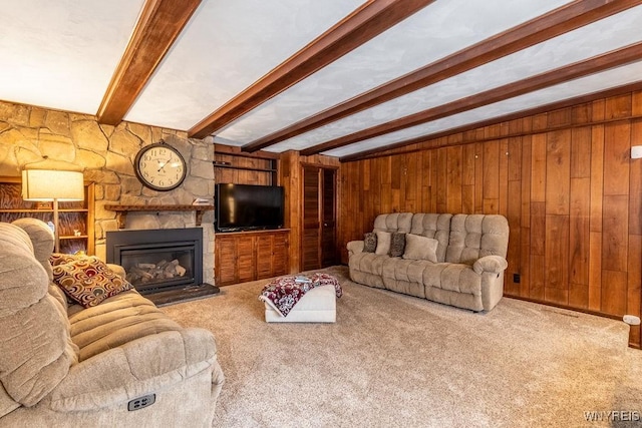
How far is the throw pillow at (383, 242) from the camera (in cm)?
461.7
